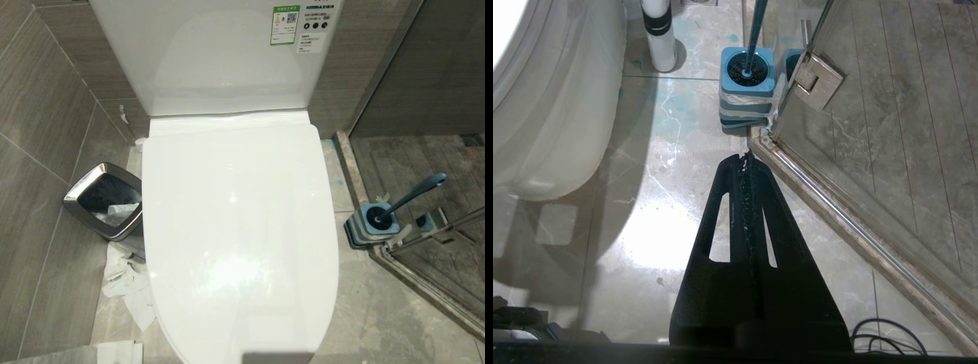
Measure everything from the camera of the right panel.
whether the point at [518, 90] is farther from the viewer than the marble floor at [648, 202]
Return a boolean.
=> False
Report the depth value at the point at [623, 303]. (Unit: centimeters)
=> The camera is 61.1 centimeters from the point at [623, 303].
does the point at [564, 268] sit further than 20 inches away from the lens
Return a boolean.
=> True
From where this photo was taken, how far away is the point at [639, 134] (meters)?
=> The camera is 0.720 meters from the point at [639, 134].
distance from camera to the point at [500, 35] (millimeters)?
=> It's 226 millimeters away.
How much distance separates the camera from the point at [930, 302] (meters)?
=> Approximately 0.607 meters.
